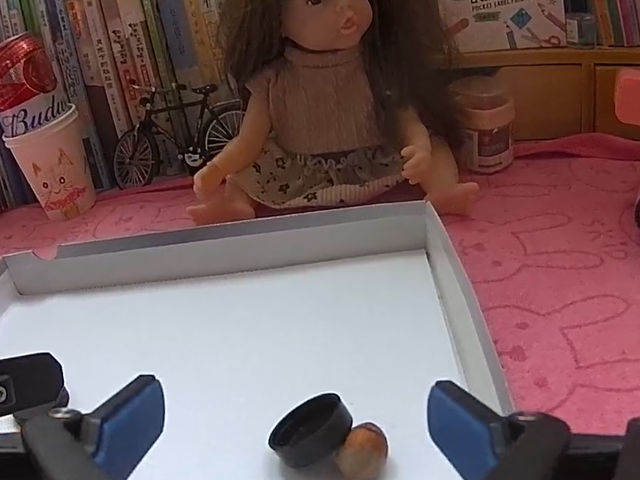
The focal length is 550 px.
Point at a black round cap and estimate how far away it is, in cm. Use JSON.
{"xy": [317, 427], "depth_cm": 20.6}
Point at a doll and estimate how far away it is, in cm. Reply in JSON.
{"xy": [334, 42], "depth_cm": 37.5}
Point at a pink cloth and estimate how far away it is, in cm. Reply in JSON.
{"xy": [599, 341], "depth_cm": 24.0}
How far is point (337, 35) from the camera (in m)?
0.370
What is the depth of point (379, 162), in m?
0.405
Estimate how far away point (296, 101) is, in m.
0.410
